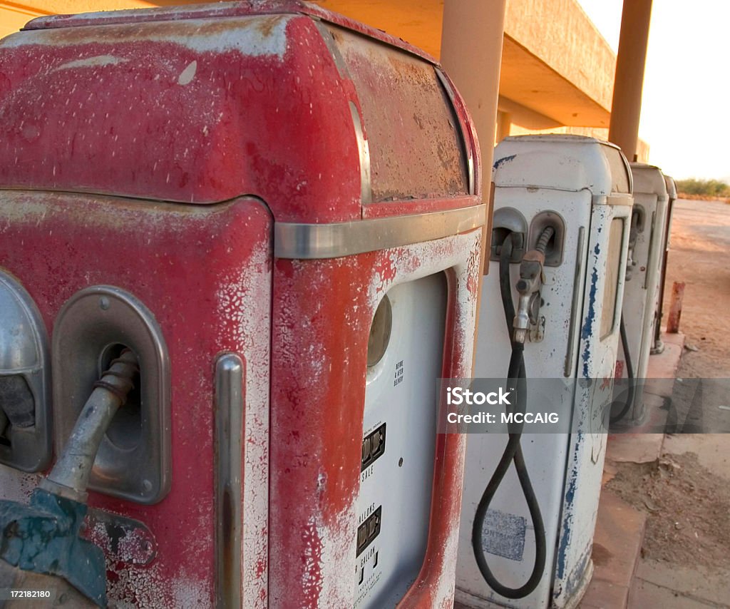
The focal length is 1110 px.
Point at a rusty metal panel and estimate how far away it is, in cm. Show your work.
Location: (404, 122)
Endpoints: (344, 30), (441, 195)
Apparent size = √((441 − 344)² + (195 − 30)²) = 191 px
Real size ≈ 39.3 cm
Distance from the camera = focal length × real size ÷ apparent size = 1110 × 39.3 ÷ 191 = 228.4 cm
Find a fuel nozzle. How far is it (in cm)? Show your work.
Location: (530, 286)
Endpoints: (517, 341), (547, 226)
Apparent size = √((547 − 517)² + (341 − 226)²) = 119 px
Real size ≈ 35.8 cm
Distance from the camera = focal length × real size ÷ apparent size = 1110 × 35.8 ÷ 119 = 333.9 cm
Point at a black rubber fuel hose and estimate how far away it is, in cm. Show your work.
Location: (512, 457)
Endpoints: (510, 235), (512, 597)
Apparent size = √((512 − 510)² + (597 − 235)²) = 362 px
Real size ≈ 111.8 cm
Distance from the camera = focal length × real size ÷ apparent size = 1110 × 111.8 ÷ 362 = 342.8 cm
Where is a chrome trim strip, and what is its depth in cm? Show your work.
Location: (371, 233)
Endpoints: (274, 246), (485, 217)
Apparent size = √((485 − 274)² + (246 − 217)²) = 213 px
Real size ≈ 40.2 cm
Distance from the camera = focal length × real size ÷ apparent size = 1110 × 40.2 ÷ 213 = 209.5 cm
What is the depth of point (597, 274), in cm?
341.2
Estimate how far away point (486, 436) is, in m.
3.568
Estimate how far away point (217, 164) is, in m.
2.002
